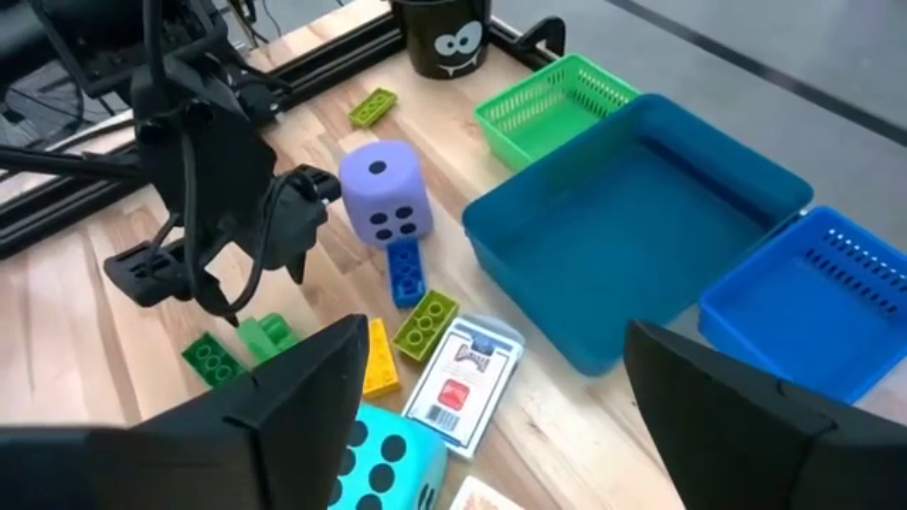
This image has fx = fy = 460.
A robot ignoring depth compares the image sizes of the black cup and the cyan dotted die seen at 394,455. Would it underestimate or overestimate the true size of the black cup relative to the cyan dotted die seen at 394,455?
underestimate
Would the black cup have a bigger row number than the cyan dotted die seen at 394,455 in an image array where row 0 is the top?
no
